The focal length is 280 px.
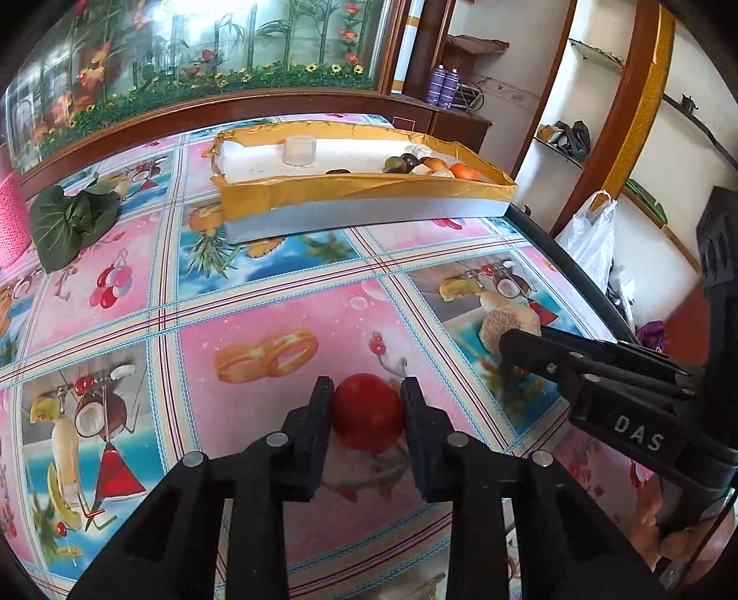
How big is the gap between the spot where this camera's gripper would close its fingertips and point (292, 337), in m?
0.046

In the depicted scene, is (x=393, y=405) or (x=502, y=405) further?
(x=502, y=405)

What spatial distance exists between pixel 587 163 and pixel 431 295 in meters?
1.108

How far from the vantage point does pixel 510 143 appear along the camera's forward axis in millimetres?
1140

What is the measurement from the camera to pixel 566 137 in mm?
760

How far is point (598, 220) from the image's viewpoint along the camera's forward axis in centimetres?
65.4

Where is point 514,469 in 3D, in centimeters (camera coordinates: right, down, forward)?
(4.3, 4.7, 6.6)

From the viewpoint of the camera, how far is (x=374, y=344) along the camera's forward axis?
150 millimetres

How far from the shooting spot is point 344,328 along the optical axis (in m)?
0.153

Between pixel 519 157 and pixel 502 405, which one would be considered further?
pixel 519 157

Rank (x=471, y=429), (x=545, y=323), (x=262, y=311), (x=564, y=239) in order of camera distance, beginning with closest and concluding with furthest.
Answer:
(x=471, y=429)
(x=262, y=311)
(x=545, y=323)
(x=564, y=239)

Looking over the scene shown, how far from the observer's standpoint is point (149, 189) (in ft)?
0.728

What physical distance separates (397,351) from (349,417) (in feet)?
0.184

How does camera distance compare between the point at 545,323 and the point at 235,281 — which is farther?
the point at 545,323

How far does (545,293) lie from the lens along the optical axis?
8.31 inches

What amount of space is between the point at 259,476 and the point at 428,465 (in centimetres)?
4.7

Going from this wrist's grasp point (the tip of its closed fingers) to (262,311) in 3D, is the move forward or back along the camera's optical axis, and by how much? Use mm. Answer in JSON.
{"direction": "forward", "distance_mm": 20}

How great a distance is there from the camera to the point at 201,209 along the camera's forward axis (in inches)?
8.06

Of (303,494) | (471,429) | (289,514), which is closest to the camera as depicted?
(303,494)

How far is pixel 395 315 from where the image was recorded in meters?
0.166

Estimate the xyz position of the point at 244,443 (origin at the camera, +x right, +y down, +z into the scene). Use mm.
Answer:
(-53, 57, 105)

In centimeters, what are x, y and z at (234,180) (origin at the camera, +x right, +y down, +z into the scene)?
(-13.4, -13.1, 24.0)

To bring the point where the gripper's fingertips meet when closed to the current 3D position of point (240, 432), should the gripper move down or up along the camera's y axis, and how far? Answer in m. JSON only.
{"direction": "down", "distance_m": 0.018}

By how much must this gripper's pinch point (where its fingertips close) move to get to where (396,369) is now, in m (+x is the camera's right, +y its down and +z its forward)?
(0.015, -0.005, 0.013)

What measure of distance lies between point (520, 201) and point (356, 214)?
48.22 inches

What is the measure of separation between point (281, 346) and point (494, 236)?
0.224 m

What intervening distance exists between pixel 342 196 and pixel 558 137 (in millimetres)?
1170
